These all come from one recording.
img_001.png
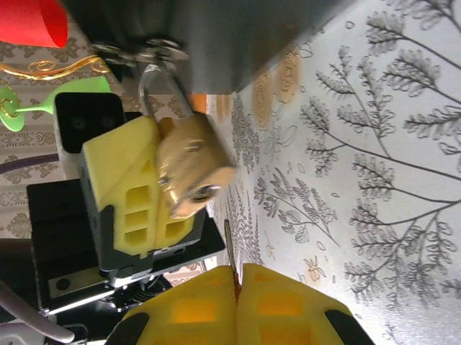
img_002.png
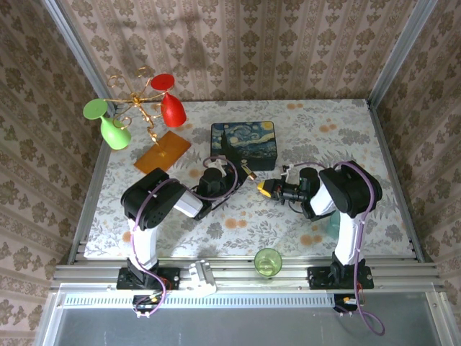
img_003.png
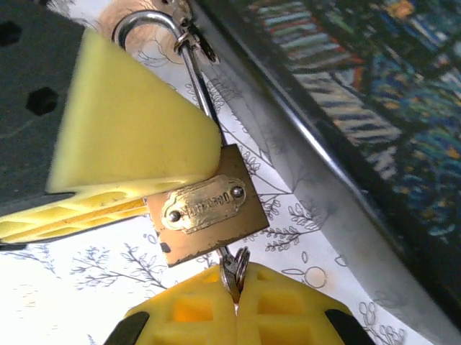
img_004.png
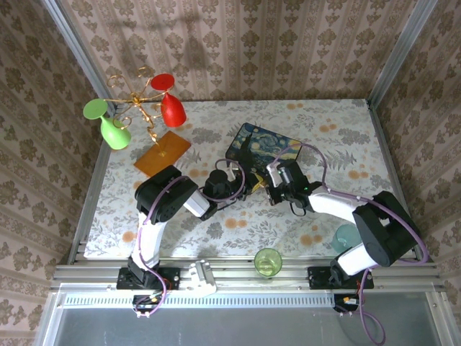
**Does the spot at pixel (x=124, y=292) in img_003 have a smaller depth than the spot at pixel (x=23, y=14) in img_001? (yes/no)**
Yes.

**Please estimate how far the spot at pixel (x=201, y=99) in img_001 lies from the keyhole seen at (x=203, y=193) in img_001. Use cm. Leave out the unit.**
34.0

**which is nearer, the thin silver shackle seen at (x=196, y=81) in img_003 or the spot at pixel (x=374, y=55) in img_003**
spot at pixel (x=374, y=55) in img_003

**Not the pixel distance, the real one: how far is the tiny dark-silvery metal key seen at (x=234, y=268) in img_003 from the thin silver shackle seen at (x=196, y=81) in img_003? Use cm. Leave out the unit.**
5.8

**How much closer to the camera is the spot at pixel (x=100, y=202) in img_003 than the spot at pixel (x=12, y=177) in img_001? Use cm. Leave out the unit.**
60.6

